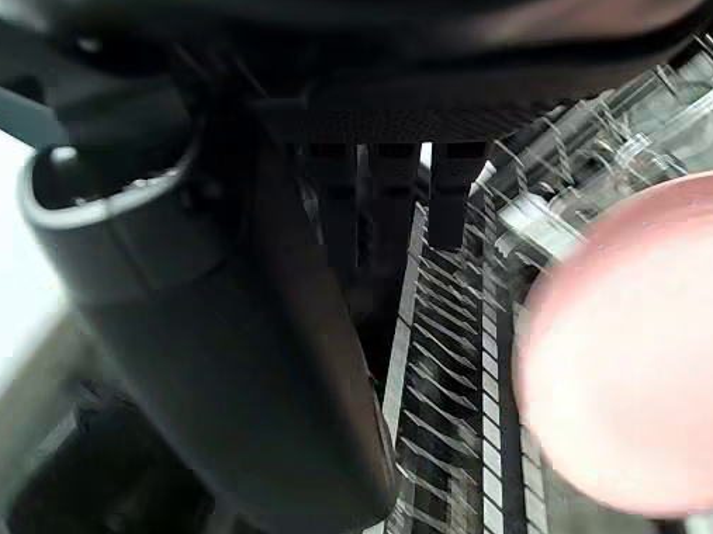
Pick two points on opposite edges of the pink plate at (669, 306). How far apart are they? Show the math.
Actual size ≈ 18.5 cm
Edge pixels: (669, 183), (669, 516)
Size in the image = 516 − 183 = 333 px
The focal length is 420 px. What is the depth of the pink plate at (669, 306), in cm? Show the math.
Depth = focal length × actual size / size in the image = 420 × 18.5 / 333 = 23.3 cm
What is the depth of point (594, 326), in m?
0.277
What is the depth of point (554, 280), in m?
0.297
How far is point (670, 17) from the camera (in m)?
0.048
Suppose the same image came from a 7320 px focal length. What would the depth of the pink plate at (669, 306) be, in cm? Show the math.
Depth = focal length × actual size / size in the image = 7320 × 18.5 / 333 = 406.7 cm
